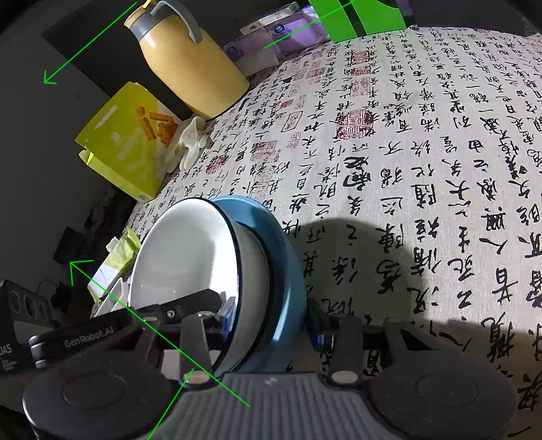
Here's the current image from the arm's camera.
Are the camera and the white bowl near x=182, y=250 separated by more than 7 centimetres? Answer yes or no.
yes
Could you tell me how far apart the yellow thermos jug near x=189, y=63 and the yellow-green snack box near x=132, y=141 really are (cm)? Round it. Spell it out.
nineteen centimetres
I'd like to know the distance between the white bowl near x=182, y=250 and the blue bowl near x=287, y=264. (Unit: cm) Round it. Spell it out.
nine centimetres
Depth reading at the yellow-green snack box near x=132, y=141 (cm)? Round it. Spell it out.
forty-one centimetres
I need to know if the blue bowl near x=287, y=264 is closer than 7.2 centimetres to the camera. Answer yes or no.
no
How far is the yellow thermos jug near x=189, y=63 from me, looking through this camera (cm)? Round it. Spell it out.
thirty-nine centimetres
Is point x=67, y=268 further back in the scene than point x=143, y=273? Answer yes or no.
yes
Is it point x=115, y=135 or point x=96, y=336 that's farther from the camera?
point x=115, y=135
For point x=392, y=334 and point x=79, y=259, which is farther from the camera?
point x=79, y=259
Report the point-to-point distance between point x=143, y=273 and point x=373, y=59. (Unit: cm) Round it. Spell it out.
forty-four centimetres
